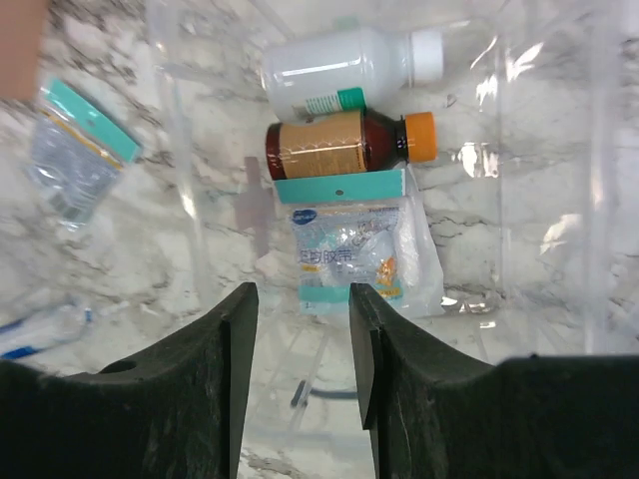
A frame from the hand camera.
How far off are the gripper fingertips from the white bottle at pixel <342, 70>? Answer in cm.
About 13.1 cm from the white bottle at pixel <342, 70>.
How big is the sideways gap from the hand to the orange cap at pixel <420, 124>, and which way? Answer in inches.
About 2.6 in right, I think.
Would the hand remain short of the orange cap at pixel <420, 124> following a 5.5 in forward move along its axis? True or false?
False
